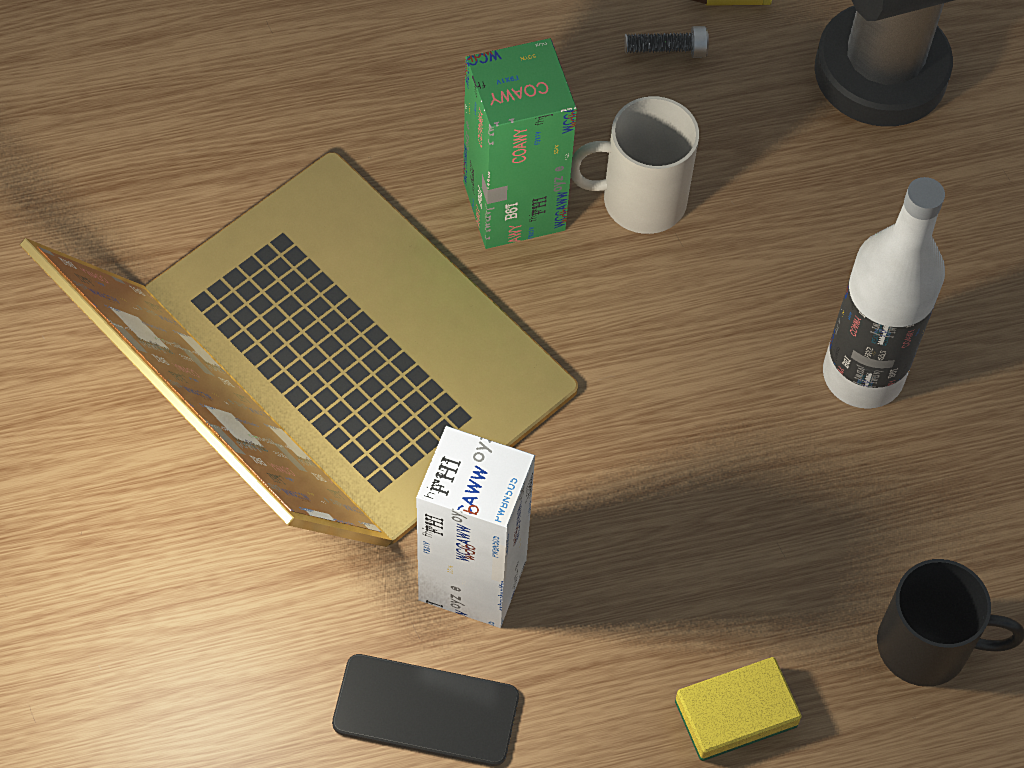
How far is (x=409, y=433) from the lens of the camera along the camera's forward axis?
6.626 ft

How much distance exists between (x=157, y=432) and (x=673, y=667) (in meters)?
0.507

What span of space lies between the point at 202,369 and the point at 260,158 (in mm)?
286

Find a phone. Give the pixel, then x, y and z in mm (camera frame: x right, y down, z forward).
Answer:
[426,709], at (-72, 274, 1902)

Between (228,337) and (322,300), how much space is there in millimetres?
93

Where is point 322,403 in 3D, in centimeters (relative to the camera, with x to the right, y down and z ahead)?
(-17.1, 1.8, 203.1)

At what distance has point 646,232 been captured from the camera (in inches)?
84.25

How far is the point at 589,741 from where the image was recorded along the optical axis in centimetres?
190.1

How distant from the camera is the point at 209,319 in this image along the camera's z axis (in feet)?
6.788

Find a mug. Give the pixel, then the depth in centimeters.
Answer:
(639,184), 207.1 centimeters

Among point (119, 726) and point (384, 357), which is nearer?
point (119, 726)

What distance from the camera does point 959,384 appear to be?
207.4 cm

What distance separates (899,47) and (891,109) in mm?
68

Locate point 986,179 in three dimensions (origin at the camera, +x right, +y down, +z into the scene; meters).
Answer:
(0.459, -0.198, 2.182)

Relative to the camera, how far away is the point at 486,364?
205.6 cm

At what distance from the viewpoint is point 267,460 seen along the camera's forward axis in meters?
1.866

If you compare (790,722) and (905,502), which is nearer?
(790,722)

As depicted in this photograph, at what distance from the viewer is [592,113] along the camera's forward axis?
2.206 metres
